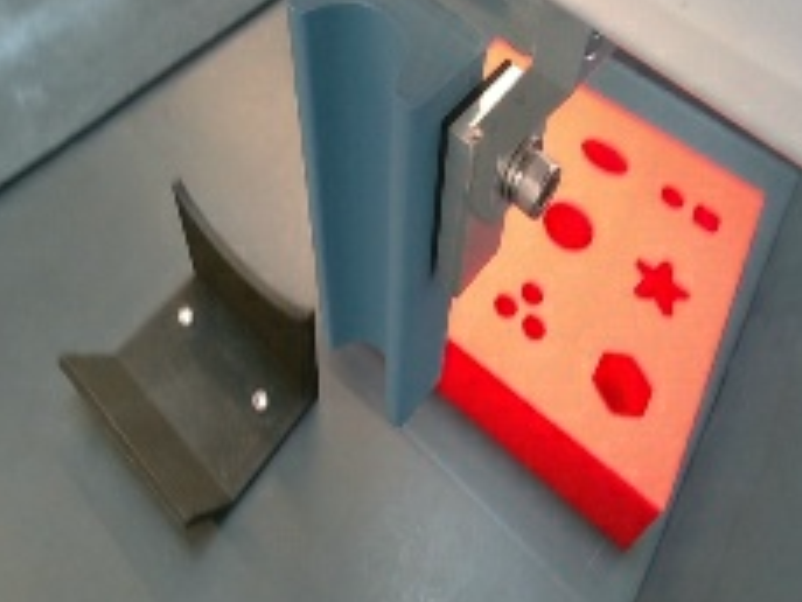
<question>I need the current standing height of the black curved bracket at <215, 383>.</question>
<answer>0.060 metres</answer>
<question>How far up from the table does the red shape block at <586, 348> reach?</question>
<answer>0.050 metres</answer>
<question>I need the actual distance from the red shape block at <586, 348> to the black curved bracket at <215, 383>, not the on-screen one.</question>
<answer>0.238 metres</answer>
